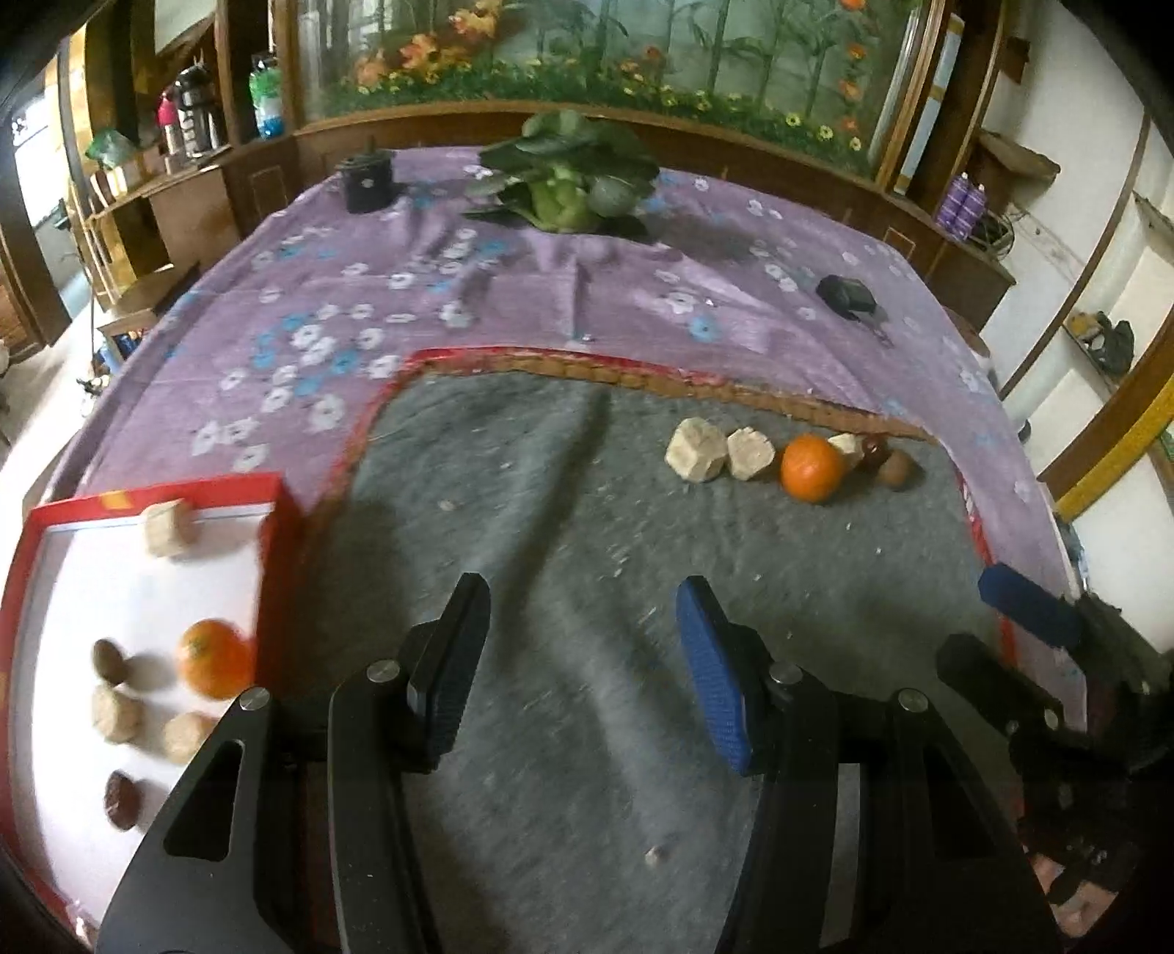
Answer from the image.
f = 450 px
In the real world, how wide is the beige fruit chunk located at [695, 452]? ~2.9 centimetres
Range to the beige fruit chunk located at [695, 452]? ~21.0 centimetres
